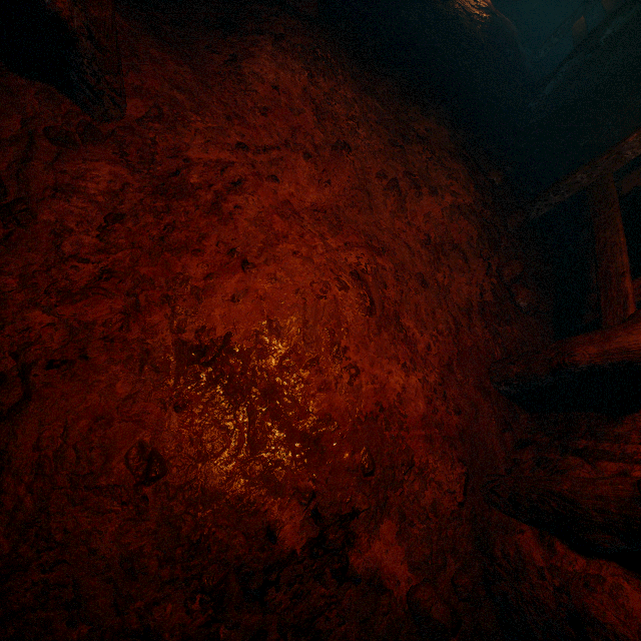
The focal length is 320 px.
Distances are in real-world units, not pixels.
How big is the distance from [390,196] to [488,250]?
1.34 metres

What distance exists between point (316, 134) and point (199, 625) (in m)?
3.93

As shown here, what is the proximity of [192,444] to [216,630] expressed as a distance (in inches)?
35.7

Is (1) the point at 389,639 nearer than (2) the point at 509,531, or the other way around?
(1) the point at 389,639

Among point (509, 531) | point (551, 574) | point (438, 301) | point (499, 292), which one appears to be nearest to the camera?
point (551, 574)

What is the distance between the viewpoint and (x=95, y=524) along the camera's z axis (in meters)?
1.49

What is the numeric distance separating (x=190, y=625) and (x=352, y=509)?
99cm

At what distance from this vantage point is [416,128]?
4.10 meters

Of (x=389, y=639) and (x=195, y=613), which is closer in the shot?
(x=195, y=613)

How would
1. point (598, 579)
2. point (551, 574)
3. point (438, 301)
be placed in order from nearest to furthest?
point (598, 579) → point (551, 574) → point (438, 301)

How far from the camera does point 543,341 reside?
12.0ft

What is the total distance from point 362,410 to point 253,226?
160 centimetres

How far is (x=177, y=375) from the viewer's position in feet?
6.52

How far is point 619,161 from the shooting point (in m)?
3.49

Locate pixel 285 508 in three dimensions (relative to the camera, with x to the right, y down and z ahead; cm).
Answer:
(-20, 109, 186)

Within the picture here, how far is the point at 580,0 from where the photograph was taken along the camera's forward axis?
8438mm

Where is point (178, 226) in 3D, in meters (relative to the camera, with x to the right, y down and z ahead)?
(-1.00, -0.66, 2.27)

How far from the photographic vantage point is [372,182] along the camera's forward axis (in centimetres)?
349

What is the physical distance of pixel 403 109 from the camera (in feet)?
13.7

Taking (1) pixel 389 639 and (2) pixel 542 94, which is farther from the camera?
(2) pixel 542 94

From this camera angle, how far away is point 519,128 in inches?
215

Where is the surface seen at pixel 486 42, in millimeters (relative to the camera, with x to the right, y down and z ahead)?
(3481, -5837, 6730)

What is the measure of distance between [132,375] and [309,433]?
1.12 metres
